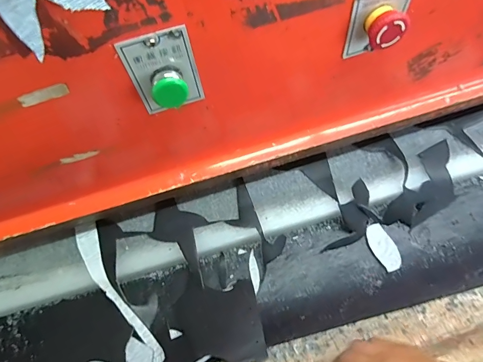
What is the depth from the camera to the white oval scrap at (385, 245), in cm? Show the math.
Edge pixels: (368, 225), (398, 269)
Real span across the line of sight ≈ 7.5 cm
Apparent span = √((398 - 368)² + (269 - 225)²) = 53 px
Focal length ≈ 350 px
Distance = focal length · real span / apparent span = 350 · 7.5 / 53 = 49.5 cm
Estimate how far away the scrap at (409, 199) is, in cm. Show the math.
Edge pixels: (355, 145), (448, 145)
Real span across the line of sight ≈ 13.8 cm
Apparent span = 448 - 355 = 93 px
Distance = focal length · real span / apparent span = 350 · 13.8 / 93 = 51.9 cm
